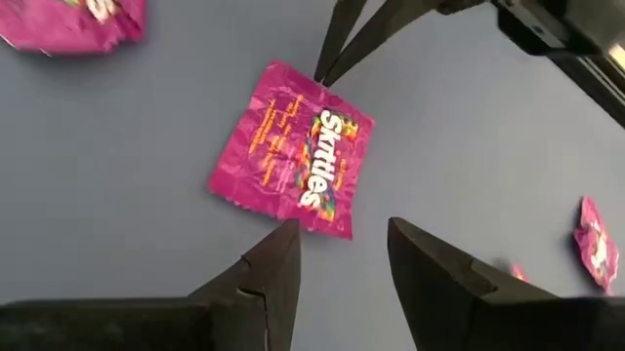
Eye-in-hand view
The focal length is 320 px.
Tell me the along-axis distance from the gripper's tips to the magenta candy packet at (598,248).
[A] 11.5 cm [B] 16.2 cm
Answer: B
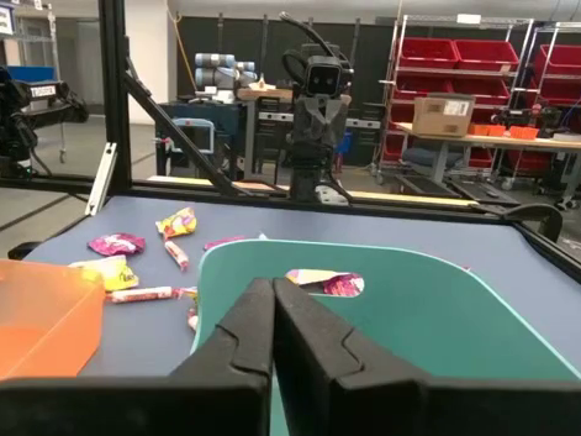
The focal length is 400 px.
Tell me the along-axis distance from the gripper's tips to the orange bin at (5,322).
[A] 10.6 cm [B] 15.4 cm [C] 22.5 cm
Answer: C
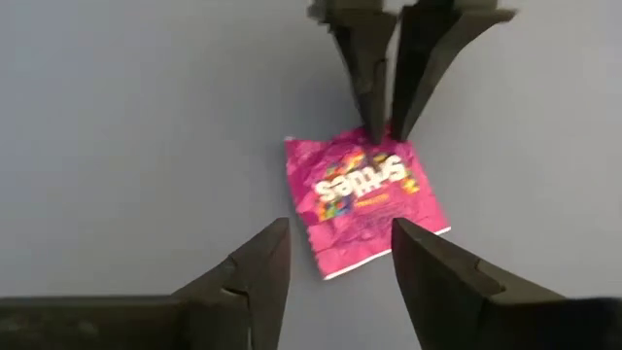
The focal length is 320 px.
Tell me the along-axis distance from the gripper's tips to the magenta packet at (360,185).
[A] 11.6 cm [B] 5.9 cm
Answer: B
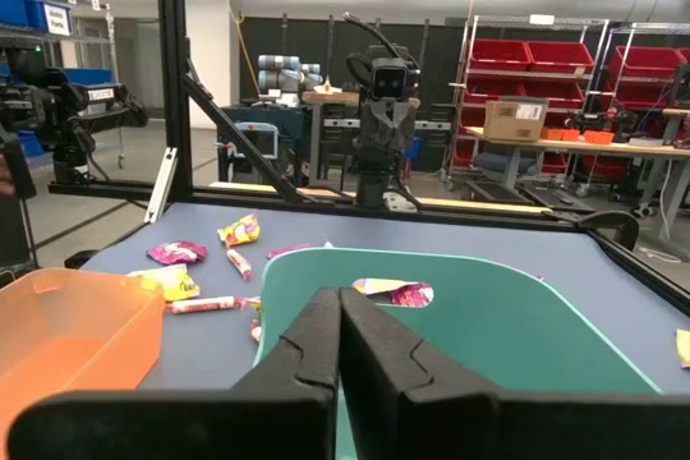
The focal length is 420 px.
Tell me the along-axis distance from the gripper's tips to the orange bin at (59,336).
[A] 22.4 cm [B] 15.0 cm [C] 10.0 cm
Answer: A
